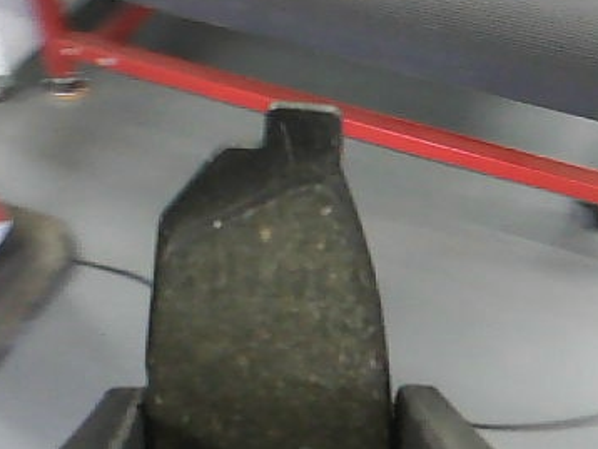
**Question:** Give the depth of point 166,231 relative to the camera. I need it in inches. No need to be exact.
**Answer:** 4 inches

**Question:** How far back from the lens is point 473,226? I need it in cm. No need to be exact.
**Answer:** 149 centimeters

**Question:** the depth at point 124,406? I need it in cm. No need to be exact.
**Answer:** 11 centimeters

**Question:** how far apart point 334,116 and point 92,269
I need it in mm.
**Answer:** 1322 millimeters

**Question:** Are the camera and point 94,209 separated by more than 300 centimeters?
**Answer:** no

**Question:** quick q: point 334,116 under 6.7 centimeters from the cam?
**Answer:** no

